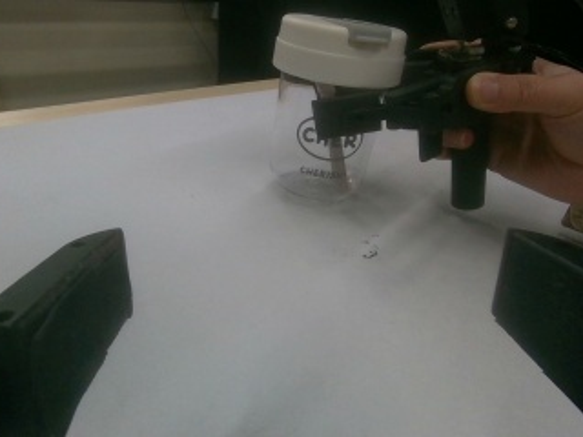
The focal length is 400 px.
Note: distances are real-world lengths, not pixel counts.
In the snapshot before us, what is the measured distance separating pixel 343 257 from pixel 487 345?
0.285ft

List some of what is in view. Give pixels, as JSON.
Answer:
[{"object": "clear cup", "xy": [314, 164]}]

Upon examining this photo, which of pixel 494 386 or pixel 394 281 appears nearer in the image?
pixel 494 386

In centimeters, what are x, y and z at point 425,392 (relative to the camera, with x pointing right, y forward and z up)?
(5.6, 16.9, -7.3)

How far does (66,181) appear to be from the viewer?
269 mm

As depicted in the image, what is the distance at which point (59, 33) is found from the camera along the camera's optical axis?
1.300 meters

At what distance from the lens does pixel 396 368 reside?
177mm

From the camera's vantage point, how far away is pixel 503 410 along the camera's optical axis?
0.547ft

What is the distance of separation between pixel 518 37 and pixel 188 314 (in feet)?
0.762

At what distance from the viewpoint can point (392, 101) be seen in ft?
0.728

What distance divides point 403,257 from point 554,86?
0.122 metres

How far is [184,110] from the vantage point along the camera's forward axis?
422mm

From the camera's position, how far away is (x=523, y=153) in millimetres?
266

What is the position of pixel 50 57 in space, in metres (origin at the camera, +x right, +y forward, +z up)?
(-0.832, 1.313, 0.556)

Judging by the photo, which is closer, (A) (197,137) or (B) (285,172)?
(B) (285,172)

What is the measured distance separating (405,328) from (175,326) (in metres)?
0.111

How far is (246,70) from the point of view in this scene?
1.582m

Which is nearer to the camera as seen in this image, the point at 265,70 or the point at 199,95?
the point at 199,95
